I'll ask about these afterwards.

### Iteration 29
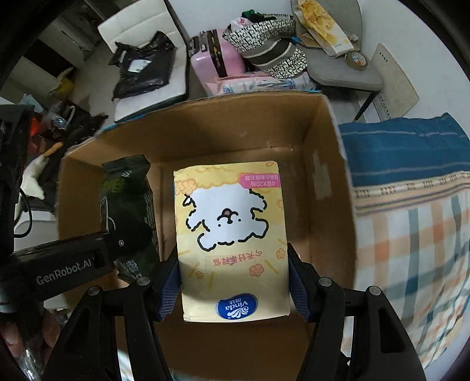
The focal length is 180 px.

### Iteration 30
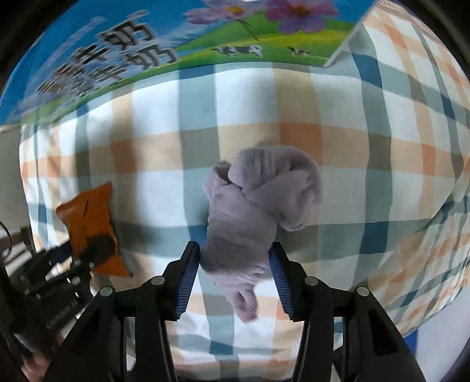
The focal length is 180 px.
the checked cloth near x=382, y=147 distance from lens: 9 cm
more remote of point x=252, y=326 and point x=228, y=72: point x=252, y=326
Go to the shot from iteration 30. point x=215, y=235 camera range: 11 cm
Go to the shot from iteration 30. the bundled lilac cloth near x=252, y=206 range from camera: 10 cm
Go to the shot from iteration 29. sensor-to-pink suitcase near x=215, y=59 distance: 60 cm
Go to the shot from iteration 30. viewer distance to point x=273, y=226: 10 cm
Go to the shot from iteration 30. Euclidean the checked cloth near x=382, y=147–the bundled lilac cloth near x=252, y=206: 10 cm
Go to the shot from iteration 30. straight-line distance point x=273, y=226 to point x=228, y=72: 10 cm
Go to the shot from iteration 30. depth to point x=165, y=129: 11 cm
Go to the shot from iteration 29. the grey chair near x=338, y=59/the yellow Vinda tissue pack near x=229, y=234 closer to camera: the yellow Vinda tissue pack
